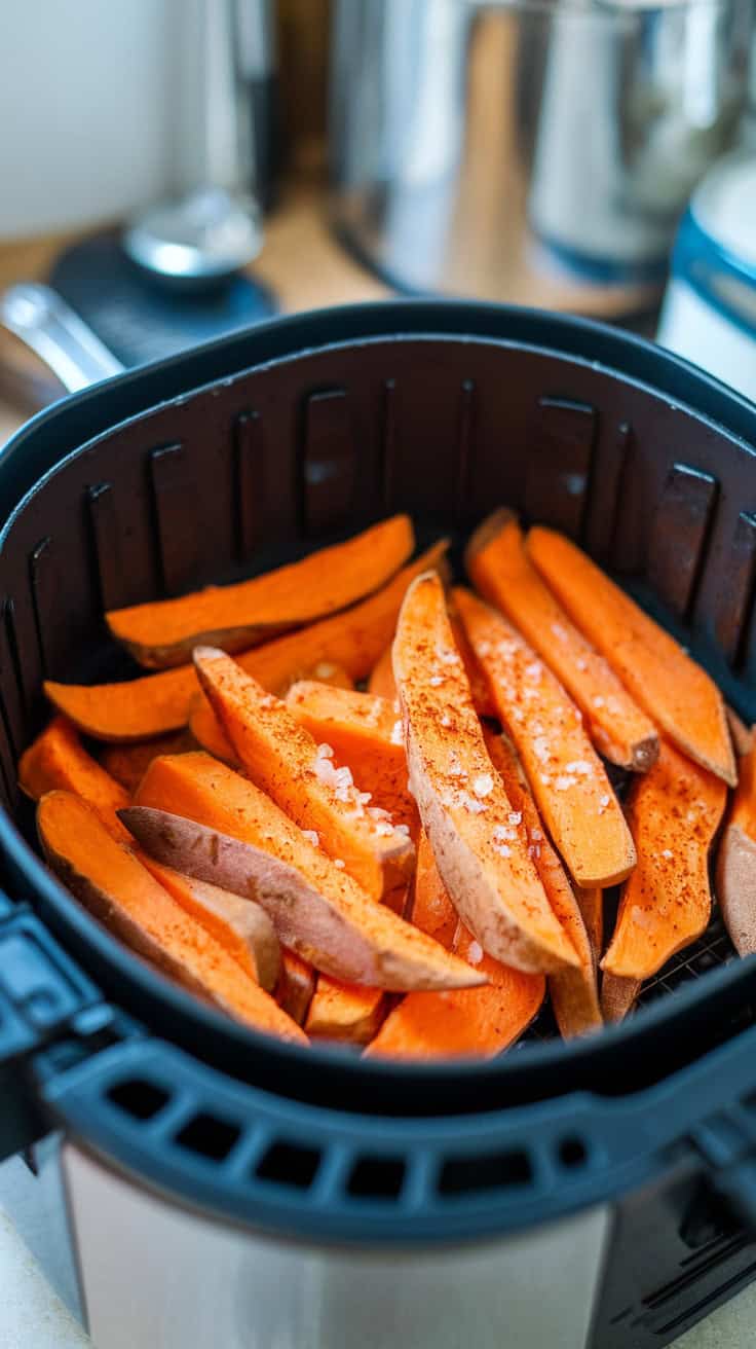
A straight line from the plastic vent slot at [484, 1172] to the sweet potato wedge at [466, 794] would be 109 mm long.
